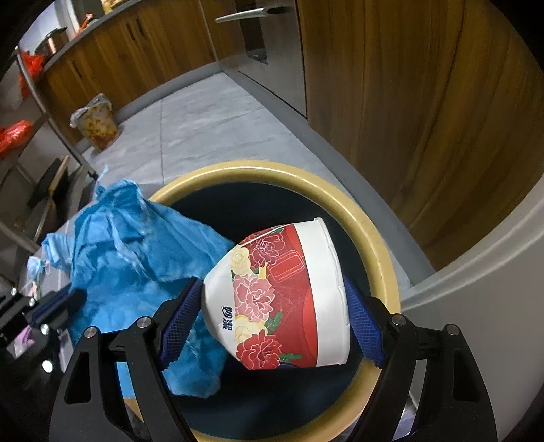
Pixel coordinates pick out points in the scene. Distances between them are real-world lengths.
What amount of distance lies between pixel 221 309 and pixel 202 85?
1.333m

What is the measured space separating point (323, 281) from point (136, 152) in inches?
38.25

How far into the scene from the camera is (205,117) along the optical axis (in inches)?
30.50

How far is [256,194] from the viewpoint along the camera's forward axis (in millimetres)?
207

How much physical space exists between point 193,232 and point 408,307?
0.244 m

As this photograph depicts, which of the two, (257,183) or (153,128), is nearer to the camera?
(257,183)

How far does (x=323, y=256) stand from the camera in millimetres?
115

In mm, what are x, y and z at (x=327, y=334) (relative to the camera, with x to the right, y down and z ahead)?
(29, 57, 97)

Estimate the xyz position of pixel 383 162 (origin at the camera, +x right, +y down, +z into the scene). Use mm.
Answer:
(179, -102, 297)

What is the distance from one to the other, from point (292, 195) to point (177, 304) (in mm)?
137

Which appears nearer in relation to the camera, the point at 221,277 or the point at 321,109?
the point at 221,277

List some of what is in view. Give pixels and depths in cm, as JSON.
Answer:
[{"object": "floral paper bowl", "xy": [282, 299], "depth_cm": 10.7}]

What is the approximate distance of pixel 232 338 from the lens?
3.94 inches

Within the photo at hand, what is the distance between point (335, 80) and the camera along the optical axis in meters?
0.290

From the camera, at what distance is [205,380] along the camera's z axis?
0.347 feet

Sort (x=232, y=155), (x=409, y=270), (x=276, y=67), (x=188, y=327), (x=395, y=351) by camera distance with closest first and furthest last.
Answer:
(x=395, y=351)
(x=188, y=327)
(x=409, y=270)
(x=276, y=67)
(x=232, y=155)

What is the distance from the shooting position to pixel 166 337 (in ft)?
0.215

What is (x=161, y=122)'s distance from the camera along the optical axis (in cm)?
85.0
